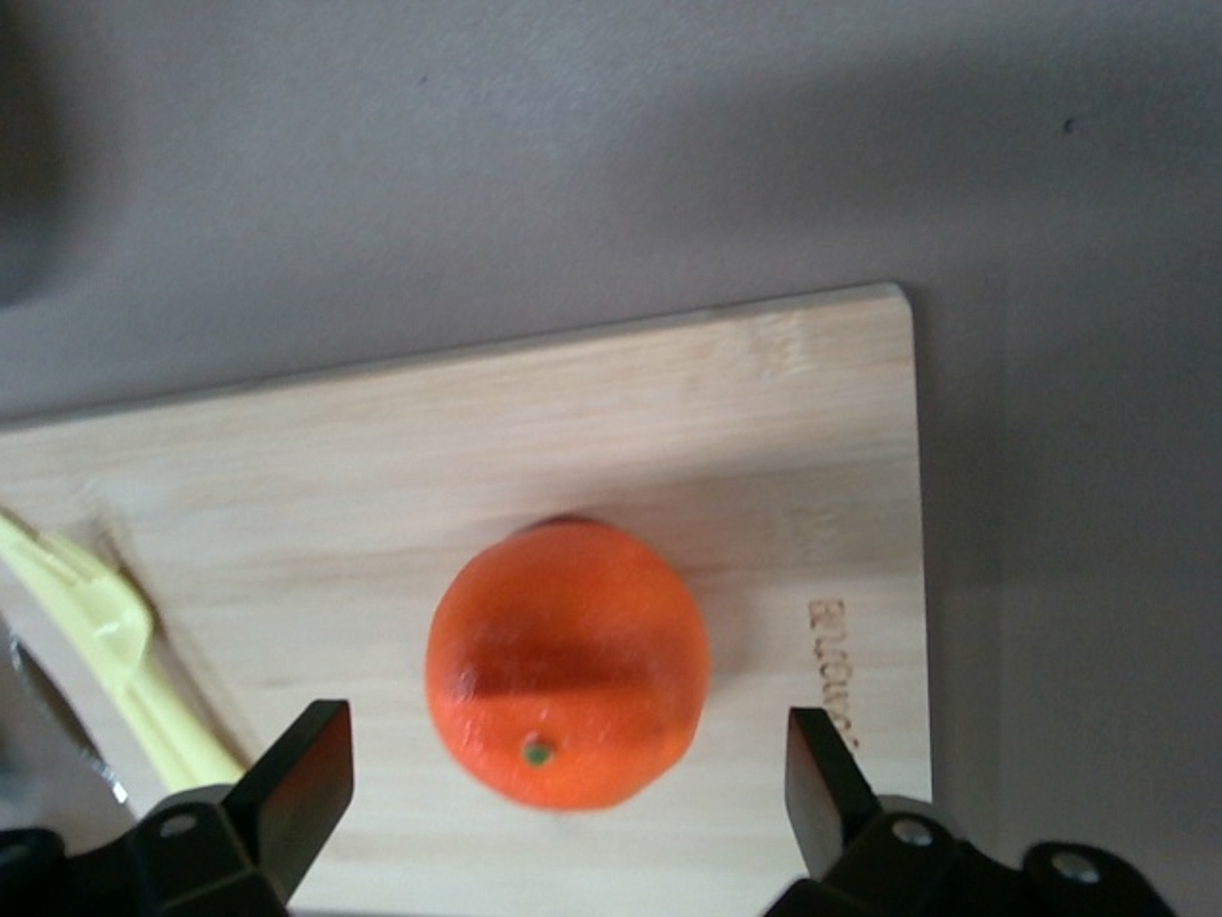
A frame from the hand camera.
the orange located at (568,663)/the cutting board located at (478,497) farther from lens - The cutting board.
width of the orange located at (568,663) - 7.3 cm.
